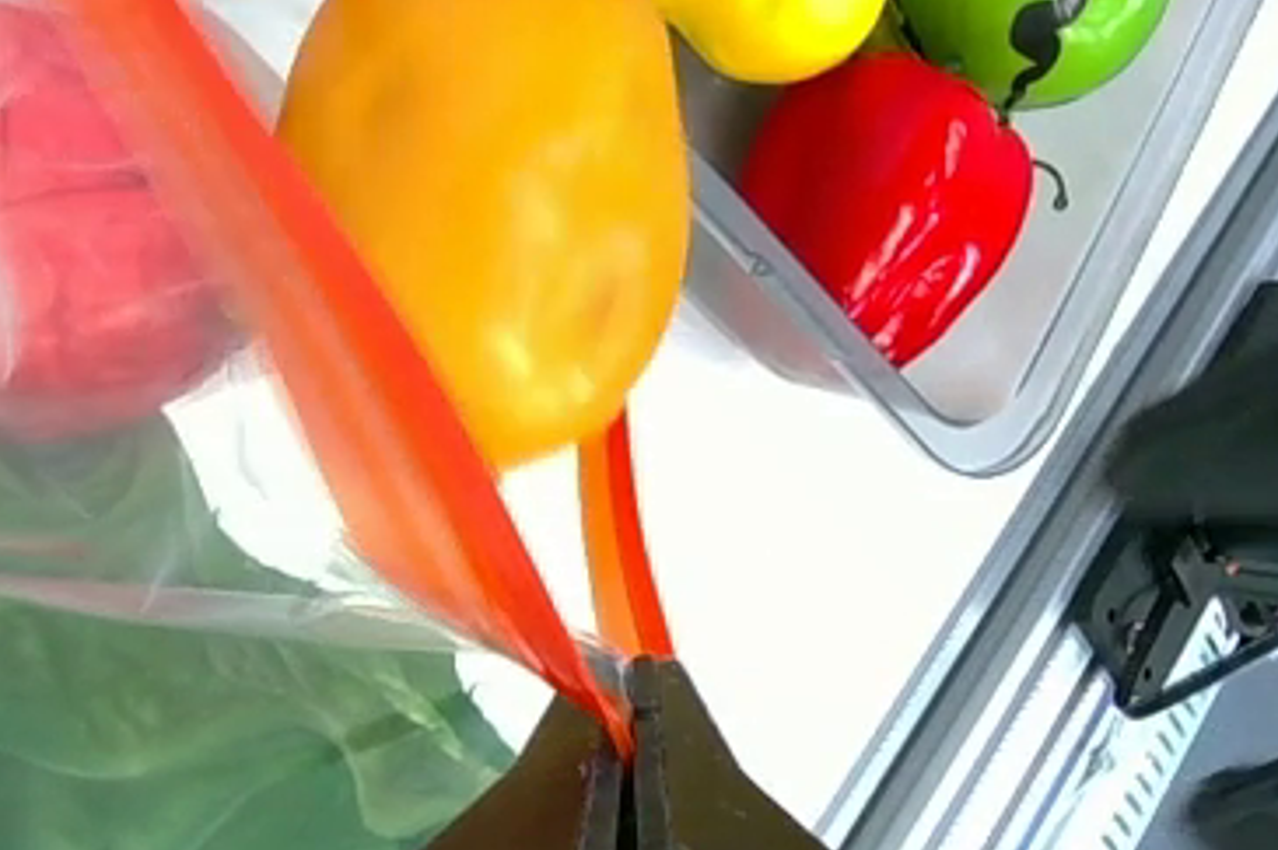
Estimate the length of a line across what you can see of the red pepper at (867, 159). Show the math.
Physical span ≈ 7.9 cm
Opposite edges: (796, 88), (989, 281)
Span in the image = √((989 − 796)² + (281 − 88)²) = 273 px
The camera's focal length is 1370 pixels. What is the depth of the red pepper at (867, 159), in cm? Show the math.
Distance = focal length × physical span / span in the image = 1370 × 7.9 / 273 = 39.6 cm
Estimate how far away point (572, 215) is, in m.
0.18
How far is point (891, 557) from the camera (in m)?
0.49
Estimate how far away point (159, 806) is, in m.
0.26
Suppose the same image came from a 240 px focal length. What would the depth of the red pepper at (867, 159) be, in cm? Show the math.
Distance = focal length × physical span / span in the image = 240 × 7.9 / 273 = 6.9 cm
